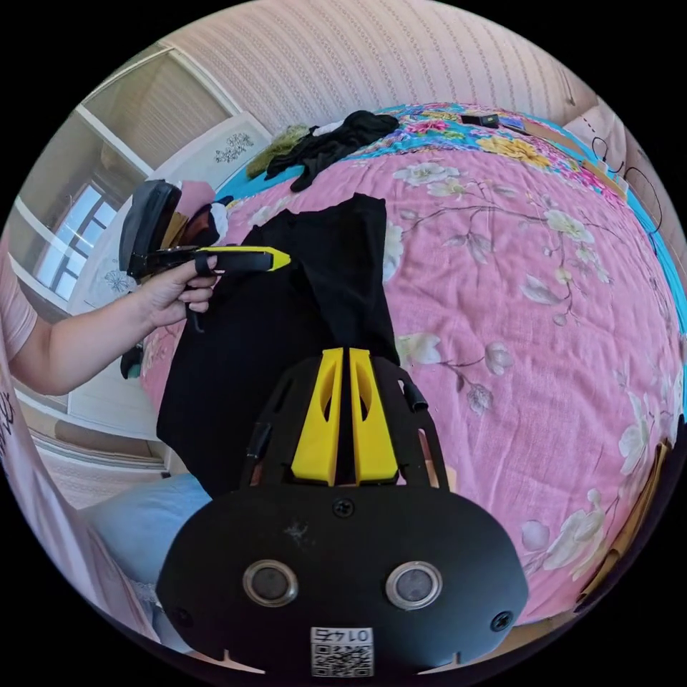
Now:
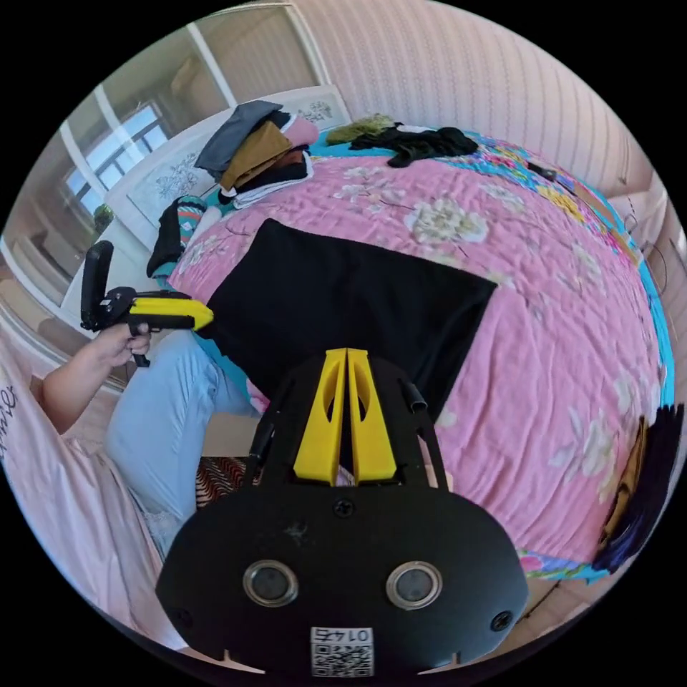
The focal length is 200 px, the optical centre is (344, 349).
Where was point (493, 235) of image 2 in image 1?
[413, 255]
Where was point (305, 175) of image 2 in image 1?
[217, 238]
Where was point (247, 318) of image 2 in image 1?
[183, 441]
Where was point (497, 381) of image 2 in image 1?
hidden
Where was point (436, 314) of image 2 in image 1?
hidden
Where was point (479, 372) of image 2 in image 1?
hidden
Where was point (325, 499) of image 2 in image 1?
on the gripper
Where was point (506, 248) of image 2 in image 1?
[432, 274]
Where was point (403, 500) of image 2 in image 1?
on the gripper
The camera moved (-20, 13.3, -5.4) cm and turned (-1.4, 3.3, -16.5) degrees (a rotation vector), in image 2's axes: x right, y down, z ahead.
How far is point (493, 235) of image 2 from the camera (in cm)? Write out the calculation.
Match in image 1: (413, 255)
Lens distortion: too large to triangulate
Estimated depth: about 30.9 cm
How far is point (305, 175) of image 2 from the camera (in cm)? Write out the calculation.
Match in image 1: (217, 238)
Lens distortion: too large to triangulate
Estimated depth: about 58.2 cm
